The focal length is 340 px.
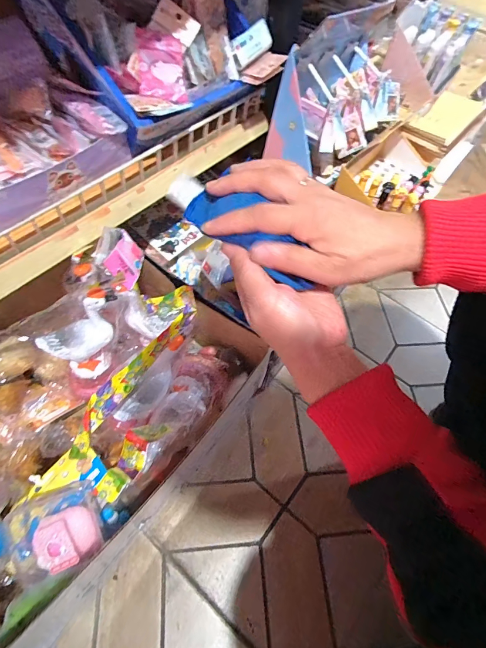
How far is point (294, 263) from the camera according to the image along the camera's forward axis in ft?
0.86

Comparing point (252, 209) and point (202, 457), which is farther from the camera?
point (202, 457)

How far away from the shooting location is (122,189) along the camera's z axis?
443 millimetres

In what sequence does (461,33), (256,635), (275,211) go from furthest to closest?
1. (461,33)
2. (256,635)
3. (275,211)

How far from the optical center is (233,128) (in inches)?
20.89

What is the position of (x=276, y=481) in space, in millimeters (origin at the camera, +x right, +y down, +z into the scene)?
(50, 237, 516)

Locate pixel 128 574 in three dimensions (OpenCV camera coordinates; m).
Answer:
(-0.147, 0.323, 0.442)

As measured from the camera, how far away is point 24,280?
39.1 cm

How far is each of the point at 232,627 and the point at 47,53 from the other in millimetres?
752

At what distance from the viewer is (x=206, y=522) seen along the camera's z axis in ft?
1.57

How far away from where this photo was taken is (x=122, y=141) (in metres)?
0.43

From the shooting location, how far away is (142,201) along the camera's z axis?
463 millimetres

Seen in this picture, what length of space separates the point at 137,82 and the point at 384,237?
360 millimetres

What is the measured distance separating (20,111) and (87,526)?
0.48 m

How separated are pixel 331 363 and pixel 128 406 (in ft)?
0.84

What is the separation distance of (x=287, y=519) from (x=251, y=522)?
0.05 meters

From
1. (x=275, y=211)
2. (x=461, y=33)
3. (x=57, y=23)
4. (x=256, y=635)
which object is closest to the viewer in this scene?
(x=275, y=211)

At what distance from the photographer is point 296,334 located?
25.9 centimetres

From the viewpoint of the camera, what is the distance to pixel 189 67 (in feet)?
1.47

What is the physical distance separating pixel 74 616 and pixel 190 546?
15.0cm

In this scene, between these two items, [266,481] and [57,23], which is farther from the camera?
[266,481]

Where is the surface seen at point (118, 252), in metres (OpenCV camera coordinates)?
(-0.160, -0.092, 0.442)

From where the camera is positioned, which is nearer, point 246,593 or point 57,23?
point 57,23
